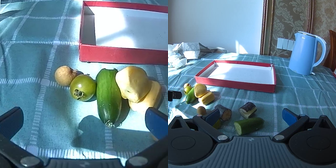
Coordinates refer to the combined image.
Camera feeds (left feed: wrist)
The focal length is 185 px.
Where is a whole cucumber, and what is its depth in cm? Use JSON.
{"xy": [109, 96], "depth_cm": 21.6}
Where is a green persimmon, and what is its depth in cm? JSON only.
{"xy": [83, 87], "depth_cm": 22.7}
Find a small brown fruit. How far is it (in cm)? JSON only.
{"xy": [64, 75], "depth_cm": 24.9}
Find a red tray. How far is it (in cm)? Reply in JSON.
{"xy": [155, 55], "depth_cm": 28.3}
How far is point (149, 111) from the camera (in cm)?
12.8
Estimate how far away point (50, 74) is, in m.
0.275
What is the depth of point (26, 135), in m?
0.198
